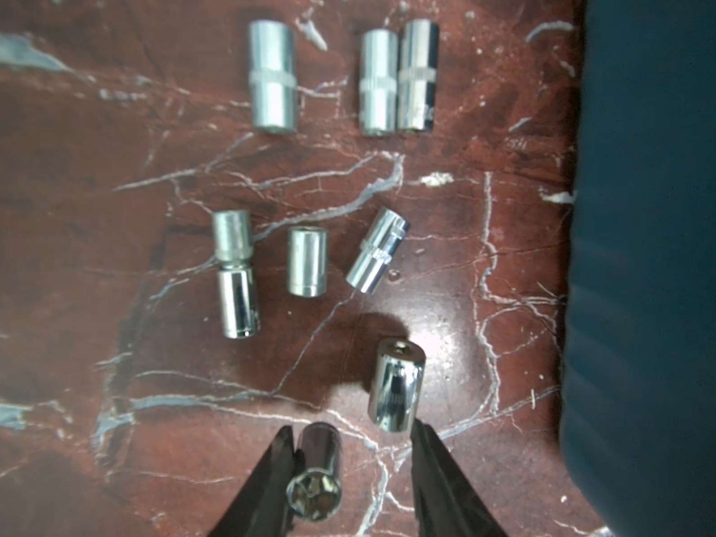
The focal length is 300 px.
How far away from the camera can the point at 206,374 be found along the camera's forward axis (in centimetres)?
10.6

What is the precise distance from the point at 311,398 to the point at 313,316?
0.031m

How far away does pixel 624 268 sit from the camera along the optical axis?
0.086 m

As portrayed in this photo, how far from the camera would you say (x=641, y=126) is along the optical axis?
77 millimetres

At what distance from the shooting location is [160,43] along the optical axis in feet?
0.270

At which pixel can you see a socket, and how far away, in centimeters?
[316,473], 8.6 centimeters

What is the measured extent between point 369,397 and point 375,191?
0.069 metres

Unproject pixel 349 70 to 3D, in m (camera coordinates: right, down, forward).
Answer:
(-0.003, -0.056, 0.091)

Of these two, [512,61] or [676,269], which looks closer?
[676,269]

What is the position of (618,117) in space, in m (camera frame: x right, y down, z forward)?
(0.073, -0.039, 0.085)

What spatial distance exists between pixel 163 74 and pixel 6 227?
2.45 inches

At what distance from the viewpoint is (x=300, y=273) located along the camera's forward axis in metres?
0.092

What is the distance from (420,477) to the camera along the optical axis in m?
0.084

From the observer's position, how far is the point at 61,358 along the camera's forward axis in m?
0.097

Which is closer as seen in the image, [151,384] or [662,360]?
[662,360]

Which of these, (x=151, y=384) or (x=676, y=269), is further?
(x=151, y=384)

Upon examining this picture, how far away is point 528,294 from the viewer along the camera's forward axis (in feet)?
0.390

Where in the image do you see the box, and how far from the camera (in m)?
[671, 279], 0.073 m
